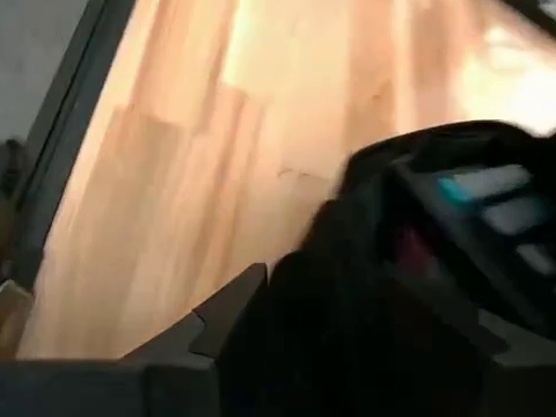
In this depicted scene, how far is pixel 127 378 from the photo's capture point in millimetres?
35

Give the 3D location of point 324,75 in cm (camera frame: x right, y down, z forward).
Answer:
(3.2, -8.9, 25.3)

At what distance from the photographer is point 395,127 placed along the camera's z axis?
26.9 cm

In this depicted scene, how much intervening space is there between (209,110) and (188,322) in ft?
0.510

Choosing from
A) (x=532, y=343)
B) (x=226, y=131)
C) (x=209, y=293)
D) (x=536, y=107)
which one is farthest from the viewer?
(x=536, y=107)

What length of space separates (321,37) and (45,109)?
0.182 metres

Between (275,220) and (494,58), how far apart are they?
320 millimetres

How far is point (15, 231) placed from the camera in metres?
0.144

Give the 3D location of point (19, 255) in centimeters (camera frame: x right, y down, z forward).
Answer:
(-9.8, 1.8, 14.4)

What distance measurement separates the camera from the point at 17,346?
133 mm

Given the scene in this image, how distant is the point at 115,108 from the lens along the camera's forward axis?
18.2cm

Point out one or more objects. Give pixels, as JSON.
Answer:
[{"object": "black calculator", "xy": [492, 220]}]

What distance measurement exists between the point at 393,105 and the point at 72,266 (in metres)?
0.231

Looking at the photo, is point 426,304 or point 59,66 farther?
point 59,66

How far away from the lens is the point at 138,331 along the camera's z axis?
0.156 m

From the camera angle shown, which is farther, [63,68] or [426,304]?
[63,68]

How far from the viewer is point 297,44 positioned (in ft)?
0.823

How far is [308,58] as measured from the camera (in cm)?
25.1
